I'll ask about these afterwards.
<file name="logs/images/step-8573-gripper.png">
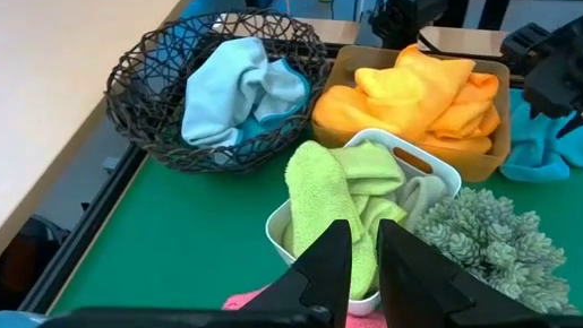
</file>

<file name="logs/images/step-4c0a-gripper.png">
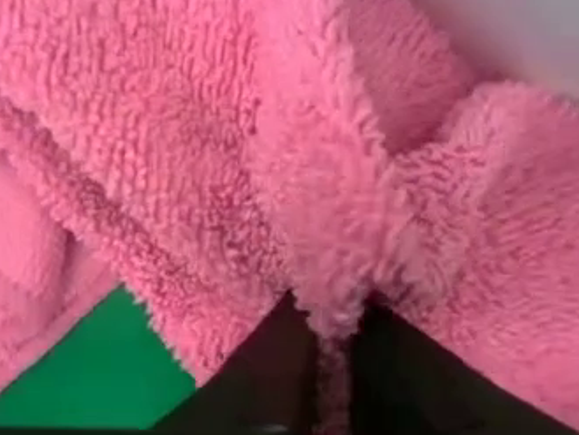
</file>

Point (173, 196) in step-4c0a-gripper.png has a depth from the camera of 105mm.
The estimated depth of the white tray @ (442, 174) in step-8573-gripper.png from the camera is 411mm.
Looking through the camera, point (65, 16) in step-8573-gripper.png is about 849mm away.
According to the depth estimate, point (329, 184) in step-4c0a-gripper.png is 98mm from the camera.
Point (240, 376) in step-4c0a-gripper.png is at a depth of 70mm.
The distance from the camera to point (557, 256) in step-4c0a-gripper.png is 122mm.
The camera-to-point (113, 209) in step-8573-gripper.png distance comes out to 530mm.
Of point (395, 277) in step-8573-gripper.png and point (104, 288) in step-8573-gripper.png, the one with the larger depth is point (104, 288) in step-8573-gripper.png.
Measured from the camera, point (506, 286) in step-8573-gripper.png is 267mm away.
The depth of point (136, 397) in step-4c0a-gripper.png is 123mm.
